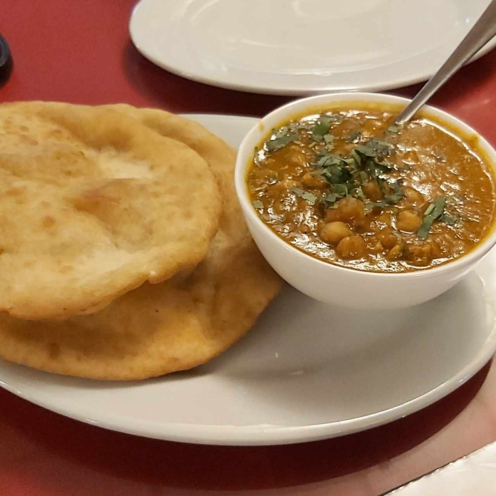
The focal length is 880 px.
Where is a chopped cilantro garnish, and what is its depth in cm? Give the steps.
Pixel: (431, 216)
Edges: (419, 237), (443, 196)
Span in the image = √((443 − 419)² + (237 − 196)²) = 48 px
Actual span ≈ 2.1 cm
Depth = focal length × actual span ÷ span in the image = 880 × 2.1 ÷ 48 = 38.5 cm
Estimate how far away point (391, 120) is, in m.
0.440
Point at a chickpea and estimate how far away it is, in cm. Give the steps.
Pixel: (423, 253)
Edges: (408, 258), (439, 248)
Span in the image = √((439 − 408)² + (258 − 248)²) = 33 px
Actual span ≈ 1.4 cm
Depth = focal length × actual span ÷ span in the image = 880 × 1.4 ÷ 33 = 37.3 cm
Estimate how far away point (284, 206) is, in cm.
39.3
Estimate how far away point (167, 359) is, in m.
0.366
